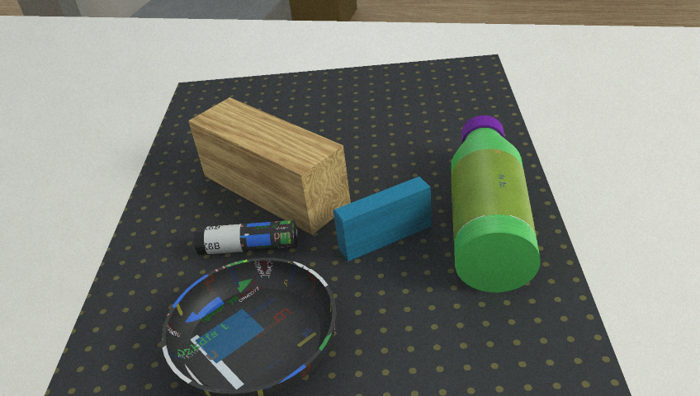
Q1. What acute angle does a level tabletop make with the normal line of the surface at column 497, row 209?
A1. About 88°

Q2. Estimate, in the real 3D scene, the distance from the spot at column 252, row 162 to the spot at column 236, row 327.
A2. About 11.9 centimeters

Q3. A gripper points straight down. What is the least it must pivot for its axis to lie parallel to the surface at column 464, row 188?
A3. About 45°

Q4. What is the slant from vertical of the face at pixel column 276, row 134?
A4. About 90°

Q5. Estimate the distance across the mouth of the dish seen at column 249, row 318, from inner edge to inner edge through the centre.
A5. About 9.1 centimeters

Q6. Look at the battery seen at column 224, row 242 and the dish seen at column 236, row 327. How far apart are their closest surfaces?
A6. About 2.5 centimeters

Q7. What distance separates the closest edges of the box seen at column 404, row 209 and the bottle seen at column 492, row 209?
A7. About 1.3 centimeters

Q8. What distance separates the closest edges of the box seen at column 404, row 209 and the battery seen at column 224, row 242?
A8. About 2.7 centimeters

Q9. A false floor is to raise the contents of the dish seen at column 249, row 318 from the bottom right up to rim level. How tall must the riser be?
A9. About 1.6 centimeters

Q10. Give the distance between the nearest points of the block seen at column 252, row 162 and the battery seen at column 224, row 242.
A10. About 0.5 centimeters

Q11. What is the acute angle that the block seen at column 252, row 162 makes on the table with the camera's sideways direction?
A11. About 42°

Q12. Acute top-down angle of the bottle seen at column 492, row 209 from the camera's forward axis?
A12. About 10°

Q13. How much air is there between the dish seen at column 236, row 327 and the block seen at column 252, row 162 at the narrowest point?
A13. About 4.5 centimeters

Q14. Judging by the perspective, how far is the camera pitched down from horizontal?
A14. About 38°

